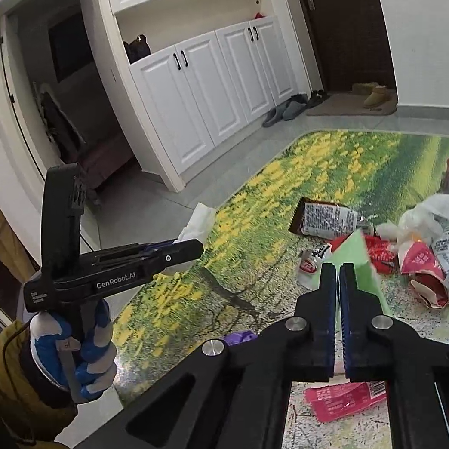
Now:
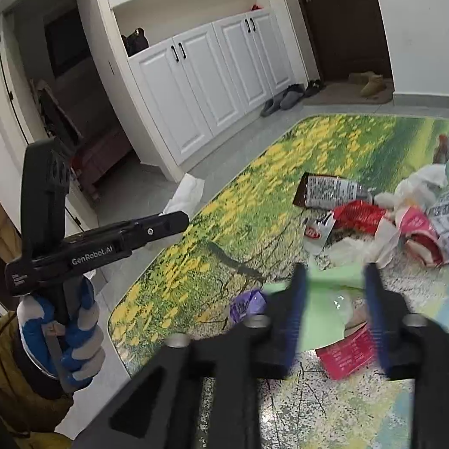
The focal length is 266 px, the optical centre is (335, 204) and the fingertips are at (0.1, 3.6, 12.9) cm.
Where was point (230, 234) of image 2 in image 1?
[223, 260]
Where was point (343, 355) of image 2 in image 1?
[334, 400]
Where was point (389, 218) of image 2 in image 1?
[392, 252]
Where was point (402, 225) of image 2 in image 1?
[405, 262]
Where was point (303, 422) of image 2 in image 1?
out of view
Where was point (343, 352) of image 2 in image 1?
[334, 398]
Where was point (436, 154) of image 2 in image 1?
[443, 179]
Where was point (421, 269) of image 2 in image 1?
[424, 310]
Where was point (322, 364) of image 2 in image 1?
[314, 409]
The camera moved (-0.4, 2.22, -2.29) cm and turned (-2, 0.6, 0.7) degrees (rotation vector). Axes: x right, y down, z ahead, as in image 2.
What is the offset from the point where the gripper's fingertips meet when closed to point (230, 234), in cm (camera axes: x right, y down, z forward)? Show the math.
Same point in image 1: (223, 260)
Lens distortion: too large to triangulate
Estimated depth: about 33.8 cm
Right of the camera: about -14.2 cm
Down from the camera: about 4.0 cm
From the fingertips = (right, down, depth) - fingertips = (-14.2, 4.0, 33.8) - (0.1, 3.6, 12.9) = (-14.3, 0.4, 20.9) cm
Between the fingers? no
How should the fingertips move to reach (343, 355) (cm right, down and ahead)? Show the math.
Same point in image 1: (334, 400)
Lens distortion: too large to triangulate
Estimated depth: about 17.6 cm
Right of the camera: about 0.6 cm
Down from the camera: about 11.3 cm
From the fingertips = (right, down, depth) - fingertips = (0.6, 11.3, 17.6) - (0.1, 3.6, 12.9) = (0.5, 7.7, 4.7) cm
Between the fingers? no
